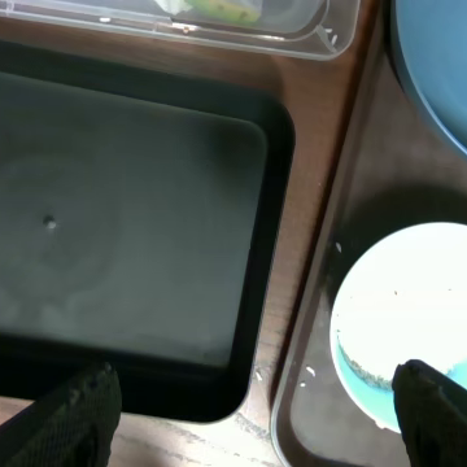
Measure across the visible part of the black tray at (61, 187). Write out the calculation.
Actual span ≈ 19.5 cm
Opposite edges: (6, 395), (68, 56)
Apparent span = √((68 − 6)² + (395 − 56)²) = 345 px
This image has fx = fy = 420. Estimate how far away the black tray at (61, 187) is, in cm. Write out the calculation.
Depth = focal length × actual span ÷ apparent span = 420 × 19.5 ÷ 345 = 23.7 cm
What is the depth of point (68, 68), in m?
0.24
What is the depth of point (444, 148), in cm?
27.7
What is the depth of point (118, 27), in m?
0.25
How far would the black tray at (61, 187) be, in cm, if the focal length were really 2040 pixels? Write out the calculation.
Depth = focal length × actual span ÷ apparent span = 2040 × 19.5 ÷ 345 = 115.3 cm
